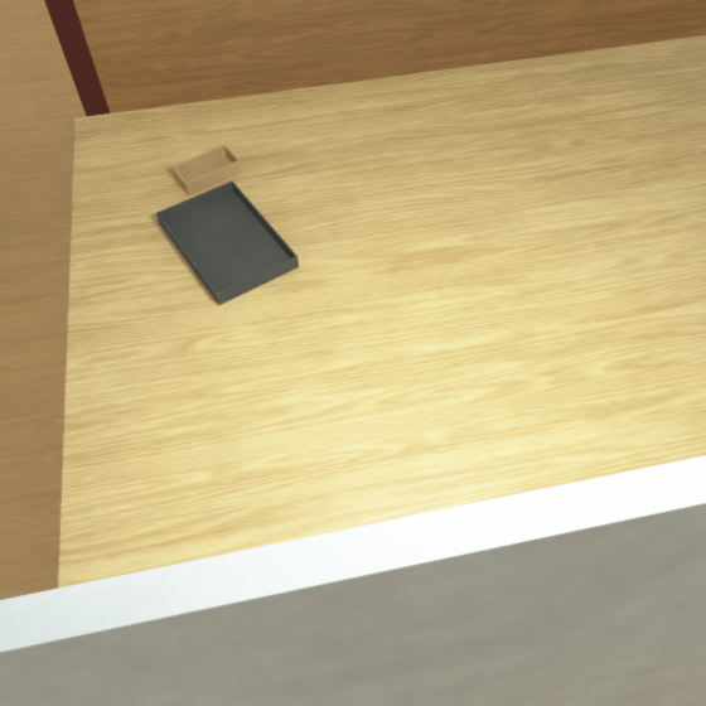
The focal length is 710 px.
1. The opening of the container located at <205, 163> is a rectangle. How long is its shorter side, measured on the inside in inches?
Roughly 1.4 inches.
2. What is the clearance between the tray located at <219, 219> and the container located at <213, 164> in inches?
Roughly 1.0 inches.
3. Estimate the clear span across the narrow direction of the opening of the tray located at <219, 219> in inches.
Roughly 4.0 inches.
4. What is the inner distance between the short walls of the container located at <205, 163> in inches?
Roughly 2.9 inches.
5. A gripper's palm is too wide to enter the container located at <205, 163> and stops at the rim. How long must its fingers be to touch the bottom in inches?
Roughly 0.7 inches.
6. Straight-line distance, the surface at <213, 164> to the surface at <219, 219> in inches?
Roughly 4.2 inches.
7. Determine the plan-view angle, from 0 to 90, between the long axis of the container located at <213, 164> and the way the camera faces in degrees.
Roughly 56 deg.
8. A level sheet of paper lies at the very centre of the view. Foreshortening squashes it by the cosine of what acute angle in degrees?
Roughly 37 deg.
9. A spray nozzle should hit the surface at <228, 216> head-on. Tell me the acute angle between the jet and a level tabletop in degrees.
Roughly 90 deg.
